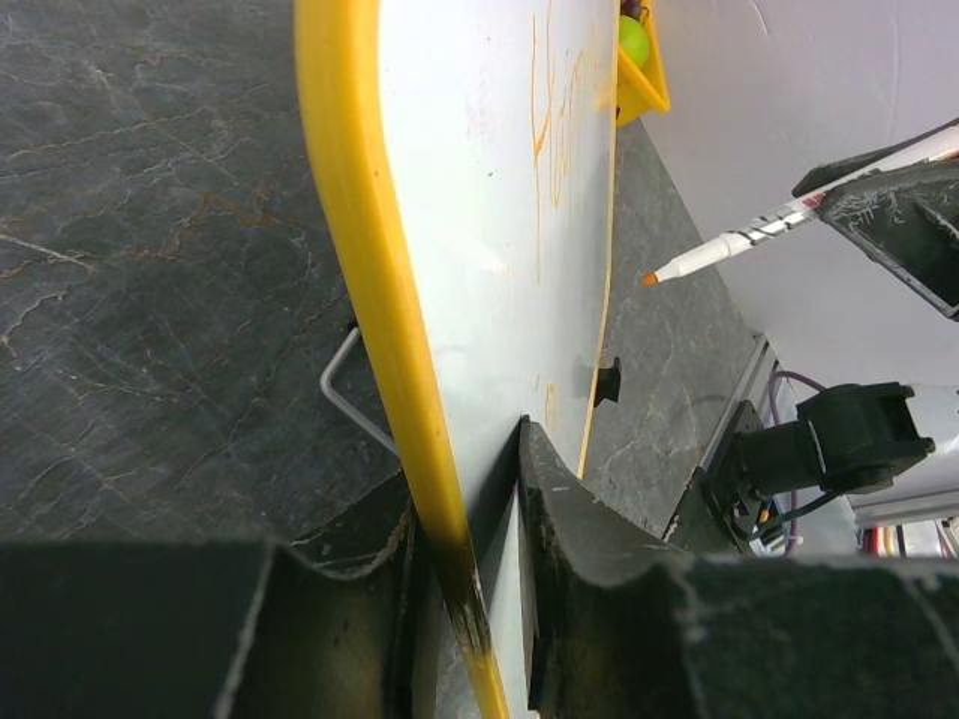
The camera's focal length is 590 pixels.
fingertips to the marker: 15.1 centimeters.
